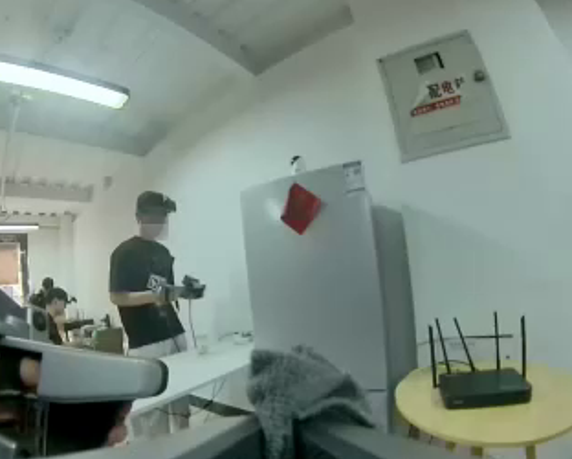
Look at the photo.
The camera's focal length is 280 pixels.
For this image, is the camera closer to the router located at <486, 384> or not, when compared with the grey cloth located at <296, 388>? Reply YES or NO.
NO
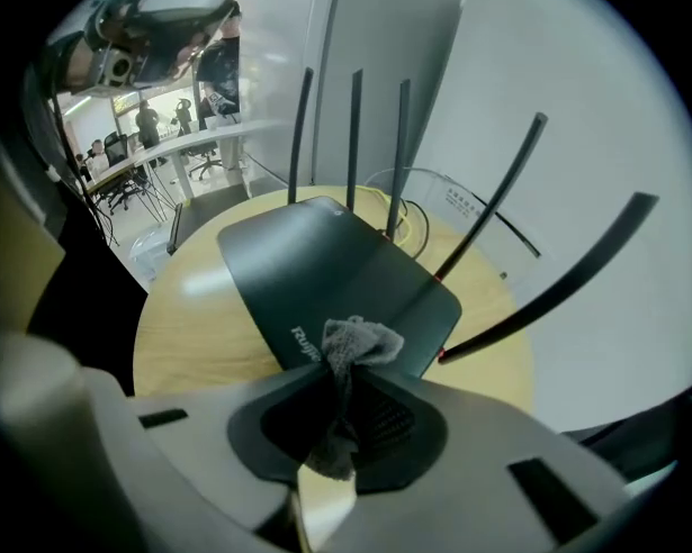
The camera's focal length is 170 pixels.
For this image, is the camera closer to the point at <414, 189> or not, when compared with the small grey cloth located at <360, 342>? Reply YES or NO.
NO
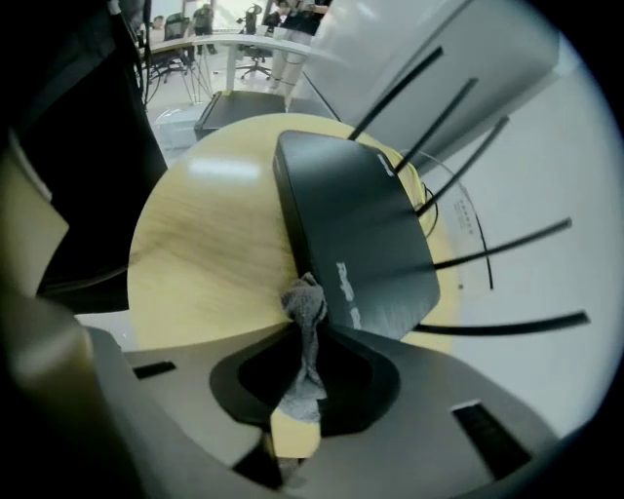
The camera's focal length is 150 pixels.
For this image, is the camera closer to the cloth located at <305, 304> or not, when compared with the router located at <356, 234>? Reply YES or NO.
YES
